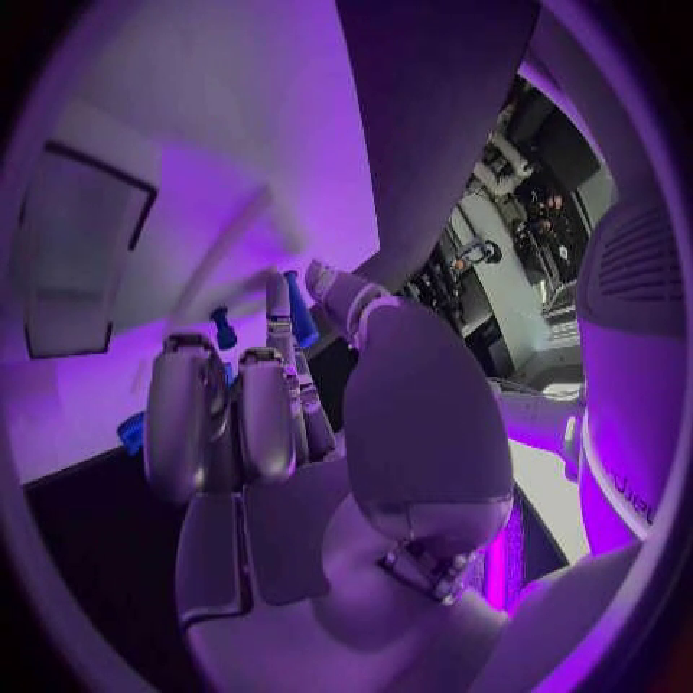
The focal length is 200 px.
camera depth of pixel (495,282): 224.0 cm
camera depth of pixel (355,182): 10.6 cm
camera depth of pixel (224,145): 4.7 cm
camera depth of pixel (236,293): 11.8 cm
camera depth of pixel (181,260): 7.0 cm
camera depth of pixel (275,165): 6.7 cm
